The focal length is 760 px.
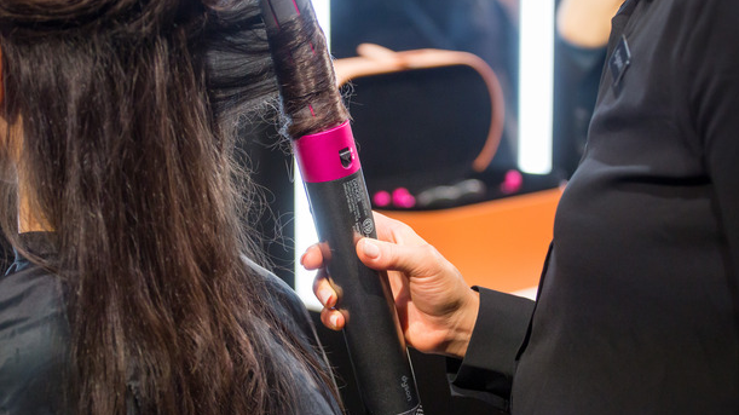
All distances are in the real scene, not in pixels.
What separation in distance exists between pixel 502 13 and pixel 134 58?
5.74 feet

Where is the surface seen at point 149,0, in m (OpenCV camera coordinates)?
(-0.21, -0.20, 0.73)

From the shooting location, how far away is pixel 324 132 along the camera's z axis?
0.76 meters

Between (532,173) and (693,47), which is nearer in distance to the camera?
(693,47)

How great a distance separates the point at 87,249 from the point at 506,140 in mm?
1767

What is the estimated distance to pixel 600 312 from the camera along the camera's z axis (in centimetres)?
82

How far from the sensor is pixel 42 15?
70 cm

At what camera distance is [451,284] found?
1.03 metres

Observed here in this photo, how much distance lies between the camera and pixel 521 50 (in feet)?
7.85

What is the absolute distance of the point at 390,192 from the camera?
6.65ft

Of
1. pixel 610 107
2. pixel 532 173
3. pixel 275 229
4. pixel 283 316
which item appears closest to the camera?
pixel 610 107

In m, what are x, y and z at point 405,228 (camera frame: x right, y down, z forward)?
(0.05, 0.03, 1.07)

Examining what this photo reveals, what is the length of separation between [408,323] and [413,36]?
3.78 ft

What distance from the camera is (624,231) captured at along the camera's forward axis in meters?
0.77

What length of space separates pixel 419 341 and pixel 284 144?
926 mm

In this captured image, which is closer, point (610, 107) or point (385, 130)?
point (610, 107)

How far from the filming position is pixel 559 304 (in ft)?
2.84

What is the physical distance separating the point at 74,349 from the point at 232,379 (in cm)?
17

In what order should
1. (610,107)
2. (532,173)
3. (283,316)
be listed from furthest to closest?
(532,173)
(283,316)
(610,107)

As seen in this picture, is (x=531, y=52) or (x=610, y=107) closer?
(x=610, y=107)

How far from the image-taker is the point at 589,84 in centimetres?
230

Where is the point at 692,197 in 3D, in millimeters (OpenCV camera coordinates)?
(298, -9, 713)

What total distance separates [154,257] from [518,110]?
180cm
